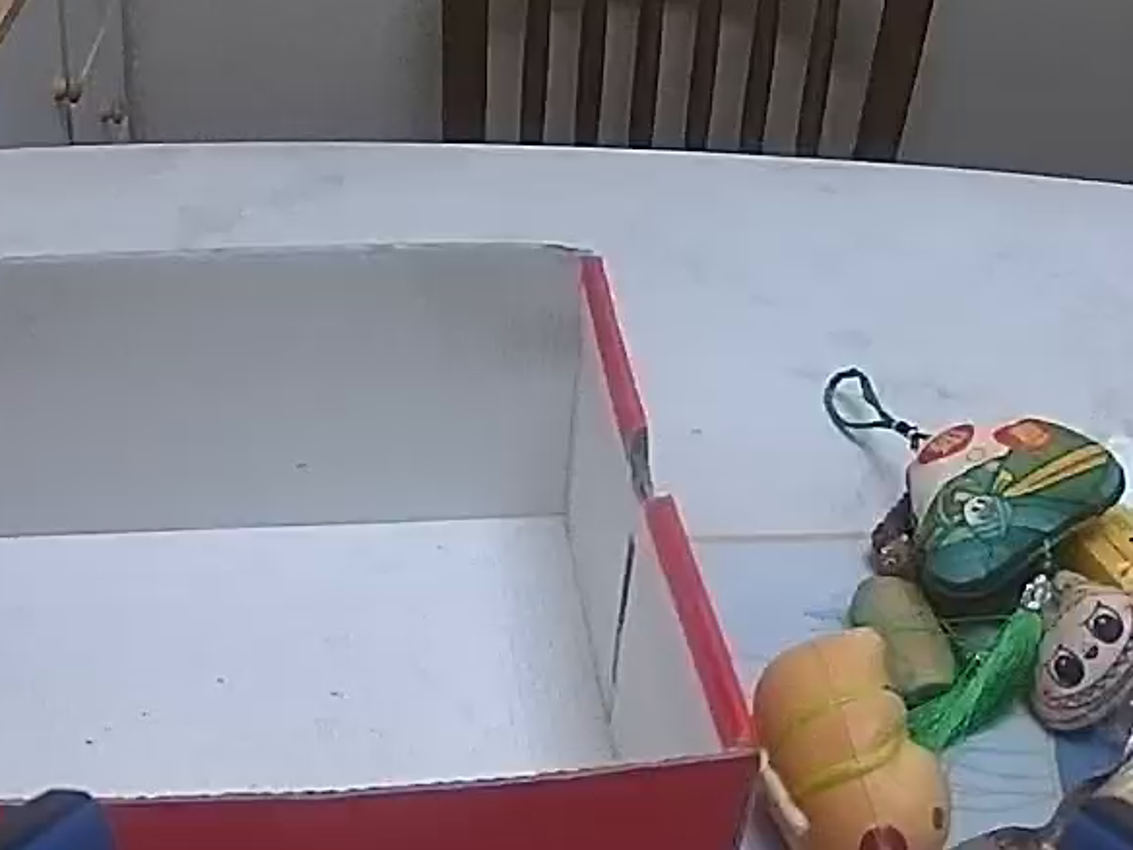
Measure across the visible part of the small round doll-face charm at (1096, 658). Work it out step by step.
Physical size ≈ 4.8 cm
Edges: (1074, 732), (1117, 588)
Size in the image = sqrt((1117 - 1074)^2 + (732 - 588)^2) = 150 px
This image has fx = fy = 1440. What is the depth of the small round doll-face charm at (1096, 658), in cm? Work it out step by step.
Depth = focal length * physical size / size in the image = 1440 * 4.8 / 150 = 46.1 cm
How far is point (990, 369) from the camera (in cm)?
64.6
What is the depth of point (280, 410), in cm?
47.1
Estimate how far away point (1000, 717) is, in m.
0.451
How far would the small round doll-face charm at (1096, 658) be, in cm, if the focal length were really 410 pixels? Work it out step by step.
Depth = focal length * physical size / size in the image = 410 * 4.8 / 150 = 13.1 cm
